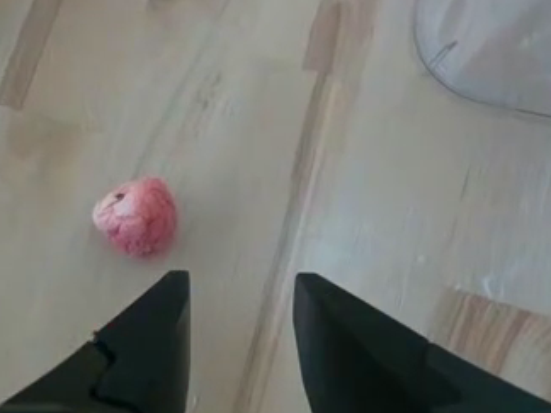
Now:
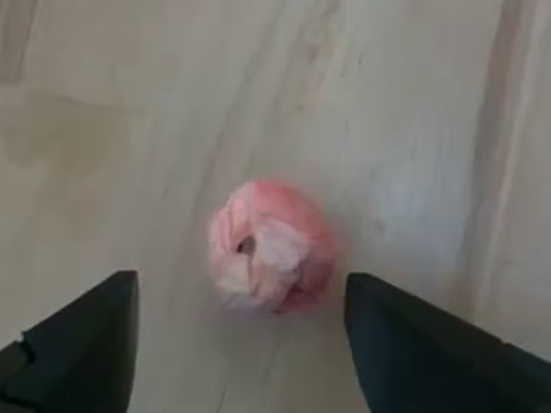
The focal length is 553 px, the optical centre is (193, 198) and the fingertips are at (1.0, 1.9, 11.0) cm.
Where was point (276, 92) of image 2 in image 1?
[181, 125]
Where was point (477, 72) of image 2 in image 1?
[297, 123]
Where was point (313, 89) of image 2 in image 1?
[204, 124]
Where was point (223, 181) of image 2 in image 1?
[145, 175]
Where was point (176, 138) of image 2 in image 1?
[118, 148]
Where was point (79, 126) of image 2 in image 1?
[58, 137]
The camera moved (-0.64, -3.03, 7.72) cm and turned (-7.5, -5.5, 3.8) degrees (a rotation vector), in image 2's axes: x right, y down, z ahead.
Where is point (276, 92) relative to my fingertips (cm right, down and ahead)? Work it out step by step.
Same point in image 1: (181, 125)
Lens distortion: small
Corrected for the turn = (181, 125) rotated by (7.5, 5.5, -3.8) degrees = (227, 49)
Shift in x = 227 - 276 = -49 px
Pixels from centre = 227 - 193 = 34 px
Depth = (focal length * move right - pixels from centre * move ahead) / shift = (553 * (-0.64) - 34 * 7.72) / (-49) = (-353.92 - 262.48) / (-49) = -616.4 / (-49) = 12.6 cm
Right of the camera = (x - centre x) * depth / focal length = (276 - 193) * 12.6 / 553 = 1.9 cm
Down from the camera = (y - centre y) * depth / focal length = (92 - 198) * 12.6 / 553 = -2.4 cm
Offset = (right, down, depth) - fingertips = (1.9, -2.4, 12.6) - (1.0, 1.9, 11.0) = (0.9, -4.3, 1.6) cm
Would the fingertips close on that exact spot? no
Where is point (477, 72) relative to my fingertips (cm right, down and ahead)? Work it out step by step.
Same point in image 1: (297, 123)
Lens distortion: small
Corrected for the turn = (297, 123) rotated by (7.5, 5.5, -3.8) degrees = (349, 36)
Shift in x = 349 - 477 = -128 px
Pixels from centre = 349 - 193 = 156 px
Depth = (focal length * move right - pixels from centre * move ahead) / shift = (553 * (-0.64) - 156 * 7.72) / (-128) = (-353.92 - 1204.32) / (-128) = -1558.24 / (-128) = 12.2 cm
Right of the camera = (x - centre x) * depth / focal length = (477 - 193) * 12.2 / 553 = 6.3 cm
Down from the camera = (y - centre y) * depth / focal length = (72 - 198) * 12.2 / 553 = -2.8 cm
Offset = (right, down, depth) - fingertips = (6.3, -2.8, 12.2) - (1.0, 1.9, 11.0) = (5.3, -4.7, 1.2) cm
Would the fingertips close on that exact spot? no
